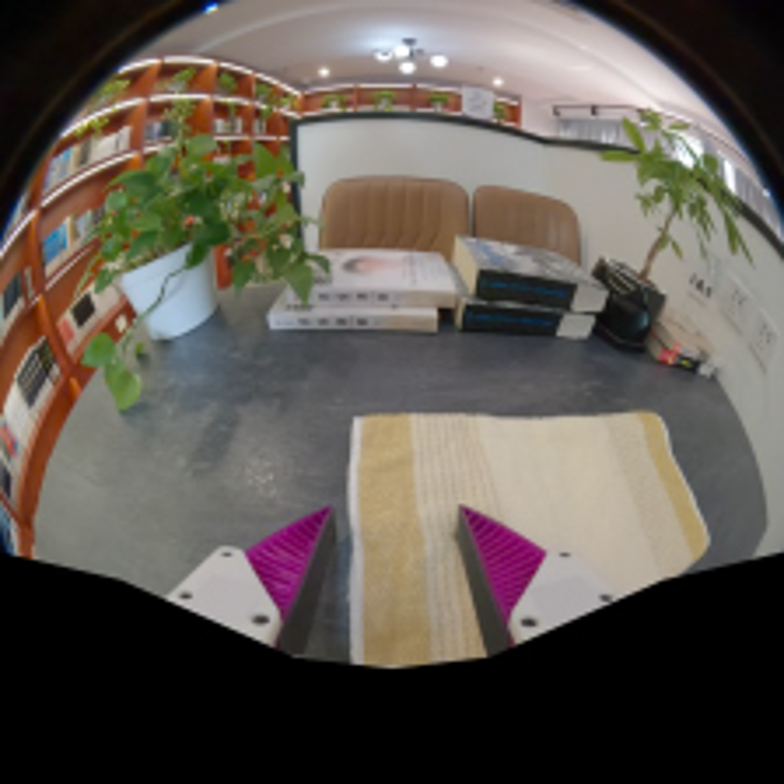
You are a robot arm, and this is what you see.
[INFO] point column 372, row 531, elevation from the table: 0.7 inches
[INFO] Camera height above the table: 8.2 inches
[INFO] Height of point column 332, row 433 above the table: 0.0 inches
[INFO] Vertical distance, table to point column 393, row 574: 0.7 inches
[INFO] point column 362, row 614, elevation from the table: 0.7 inches
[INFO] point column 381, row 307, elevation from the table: 1.0 inches
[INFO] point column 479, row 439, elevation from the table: 0.6 inches
